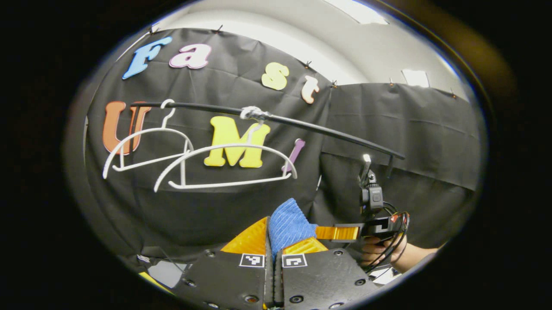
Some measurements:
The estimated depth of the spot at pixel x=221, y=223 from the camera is 71.9 cm.
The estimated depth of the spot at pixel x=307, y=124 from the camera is 25.7 cm.
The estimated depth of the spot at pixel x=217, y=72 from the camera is 51.0 cm.
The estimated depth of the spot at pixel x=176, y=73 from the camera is 39.2 cm.
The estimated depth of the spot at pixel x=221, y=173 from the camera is 65.6 cm.
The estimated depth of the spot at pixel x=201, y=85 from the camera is 48.8 cm.
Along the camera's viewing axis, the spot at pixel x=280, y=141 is 82.3 cm out.
